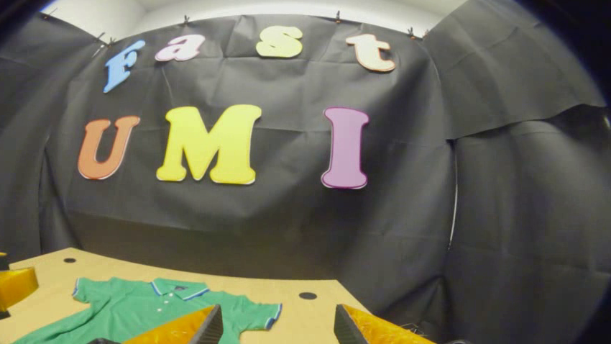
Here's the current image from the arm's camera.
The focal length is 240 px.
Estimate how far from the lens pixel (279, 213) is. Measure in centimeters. 70.7 cm.
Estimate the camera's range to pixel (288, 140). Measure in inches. 30.3 in.
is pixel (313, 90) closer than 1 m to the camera Yes.
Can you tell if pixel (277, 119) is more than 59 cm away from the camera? Yes.
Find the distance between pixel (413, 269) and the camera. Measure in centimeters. 66.5 cm.
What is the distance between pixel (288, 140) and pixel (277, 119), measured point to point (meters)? 0.105 m.
